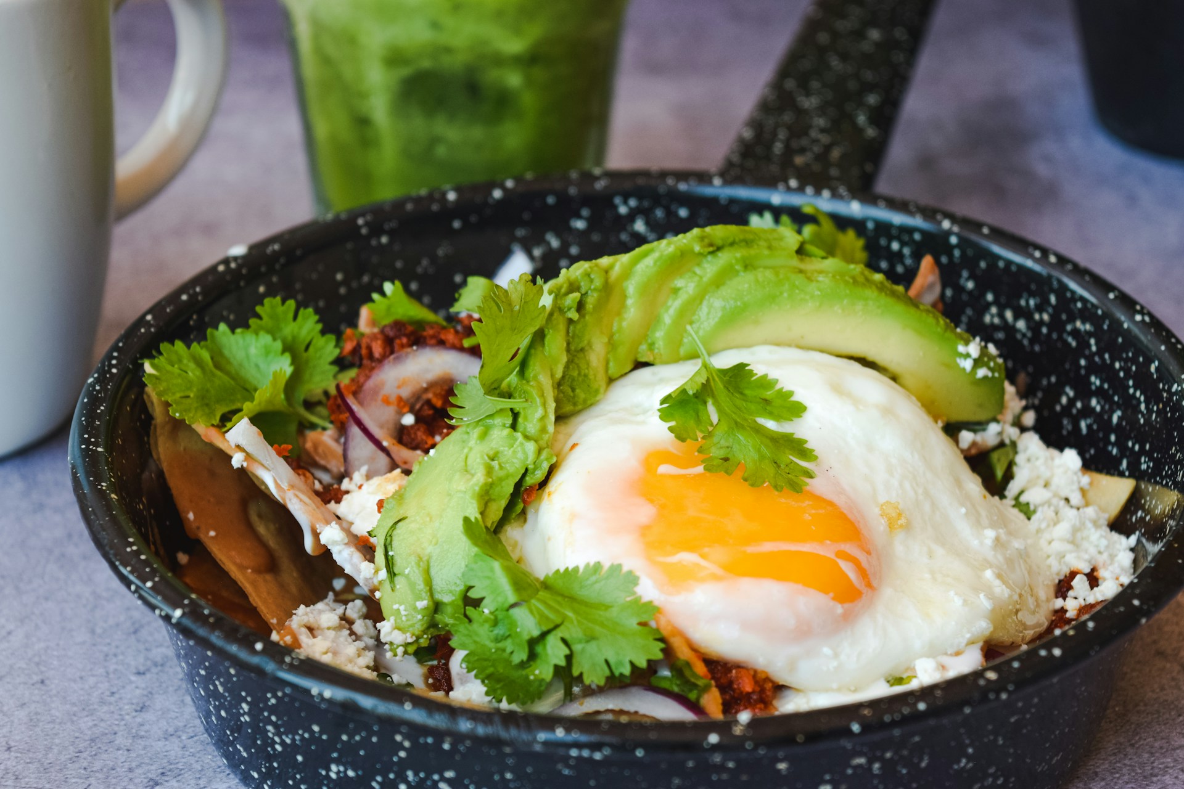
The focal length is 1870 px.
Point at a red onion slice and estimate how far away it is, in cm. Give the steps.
Location: (635, 704)
Edges: (552, 710), (702, 711)
Size in the image = √((702 - 552)² + (711 - 710)²) = 150 px
True size ≈ 2.5 cm
Distance = focal length × true size / size in the image = 1870 × 2.5 / 150 = 31.2 cm
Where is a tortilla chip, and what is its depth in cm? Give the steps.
Location: (238, 523)
Edges: (146, 395), (307, 603)
Size in the image = √((307 - 146)² + (603 - 395)²) = 263 px
True size ≈ 4.9 cm
Distance = focal length × true size / size in the image = 1870 × 4.9 / 263 = 34.8 cm
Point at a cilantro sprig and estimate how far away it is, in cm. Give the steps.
Location: (548, 622)
Edges: (465, 611), (660, 639)
Size in the image = √((660 - 465)² + (639 - 611)²) = 197 px
True size ≈ 3.1 cm
Distance = focal length × true size / size in the image = 1870 × 3.1 / 197 = 29.4 cm
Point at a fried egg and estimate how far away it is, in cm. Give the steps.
Location: (797, 550)
Edges: (550, 479), (1052, 584)
Size in the image = √((1052 - 550)² + (584 - 479)²) = 513 px
True size ≈ 8.6 cm
Distance = focal length × true size / size in the image = 1870 × 8.6 / 513 = 31.3 cm
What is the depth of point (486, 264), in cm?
41.5
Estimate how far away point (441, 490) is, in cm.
31.5
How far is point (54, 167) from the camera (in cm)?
37.5
